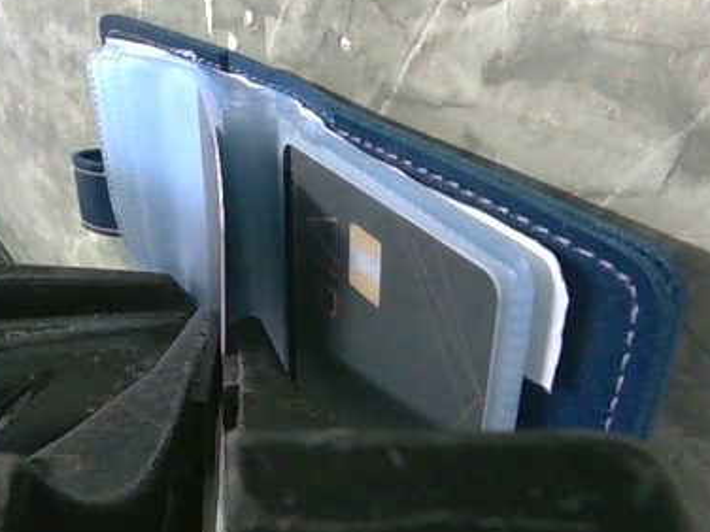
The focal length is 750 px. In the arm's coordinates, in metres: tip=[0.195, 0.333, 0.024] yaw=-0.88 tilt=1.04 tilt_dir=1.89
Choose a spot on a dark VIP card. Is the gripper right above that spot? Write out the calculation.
Dark VIP card: pixel (389, 310)
Going straight down, the gripper lands at: (304, 298)
Error right in the picture ≈ 0.037 m
Error up in the picture ≈ 0.025 m
Picture right, in the arm's axes = (cos(yaw), sin(yaw)) = (cos(-0.88), sin(-0.88)) = (0.637, -0.771)
Picture up, in the arm's axes = (-sin(yaw), cos(yaw)) = (0.771, 0.637)
Move = error right · picture right + error up · picture up = 0.037 · (0.637, -0.771) + 0.025 · (0.771, 0.637) = (0.043, -0.013) m
Goal = tip + move = (0.195, 0.333) + (0.043, -0.013) = (0.238, 0.320) m
Distance to move = √(0.043² + (-0.013)²) = 0.045 m
Lined up (within 0.02 m)? 0.045 ≥ 0.02, so no
